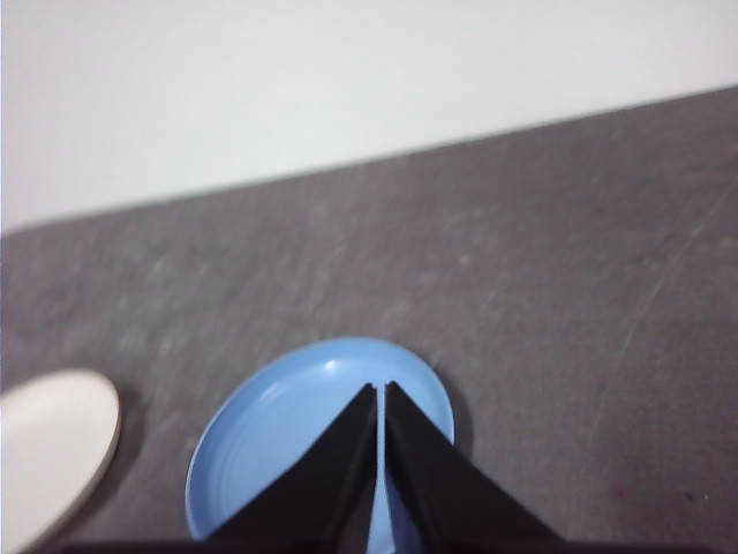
**In this picture, how far from the camera is the blue plate at pixel x=301, y=428?
a: 182.1 centimeters b: 86.7 centimeters c: 41.3 centimeters**
c

**depth from camera for the spot at pixel x=544, y=404
a: 37.9 centimeters b: 145.9 centimeters c: 74.4 centimeters d: 19.3 centimeters**
a

**What's the camera's distance to the spot at pixel x=473, y=157?
a: 46.4 centimeters b: 69.5 centimeters**
b

**Okay, the spot at pixel x=197, y=323 versus the spot at pixel x=405, y=344: which one's closer to the camera?
a: the spot at pixel x=197, y=323 b: the spot at pixel x=405, y=344**
b

**depth check: the spot at pixel x=74, y=129 vs the spot at pixel x=42, y=523, which is farther
a: the spot at pixel x=74, y=129 b: the spot at pixel x=42, y=523**
a

